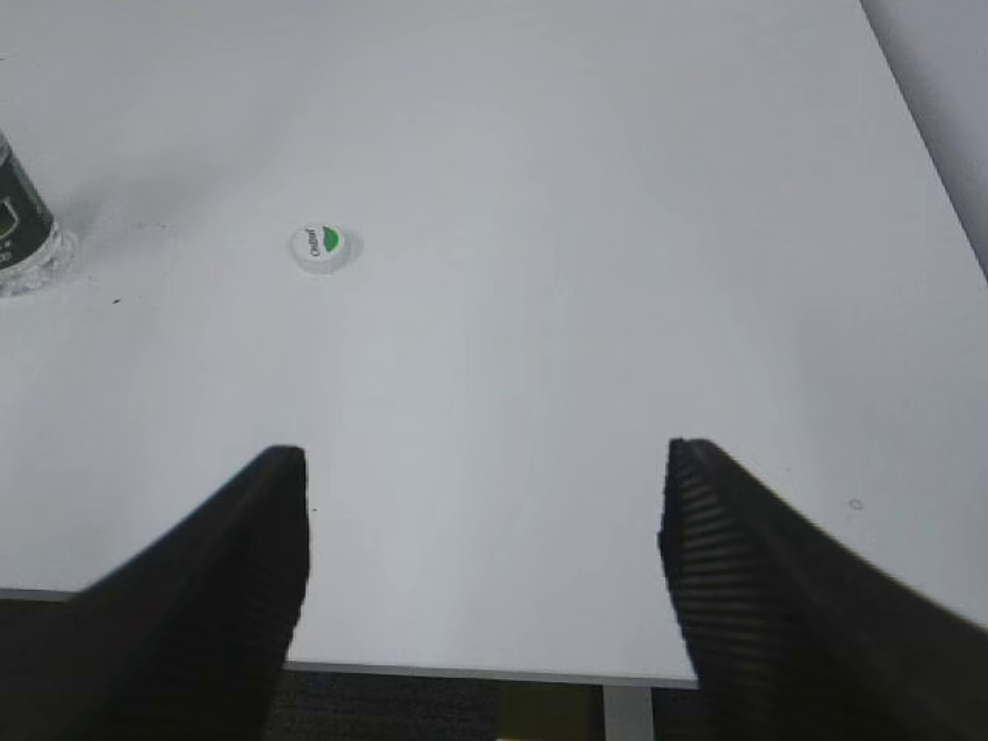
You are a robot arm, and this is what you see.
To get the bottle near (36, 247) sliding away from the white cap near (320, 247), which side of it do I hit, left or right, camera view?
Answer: right
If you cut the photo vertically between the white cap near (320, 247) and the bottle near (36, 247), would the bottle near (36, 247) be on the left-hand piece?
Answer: yes
